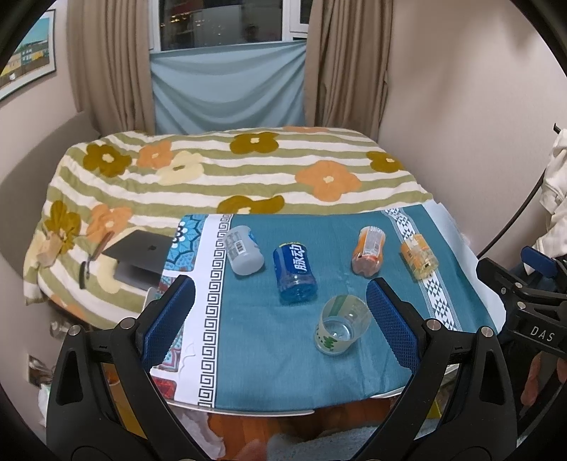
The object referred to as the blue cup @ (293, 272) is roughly 10.7 centimeters long.
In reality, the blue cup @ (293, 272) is 5.8 centimeters wide.
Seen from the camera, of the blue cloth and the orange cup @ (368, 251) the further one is the orange cup.
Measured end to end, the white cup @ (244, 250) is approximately 9.3 centimeters.
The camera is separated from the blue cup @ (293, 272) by 33.6 centimeters.
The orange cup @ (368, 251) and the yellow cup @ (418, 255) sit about 11.8 centimeters from each other.
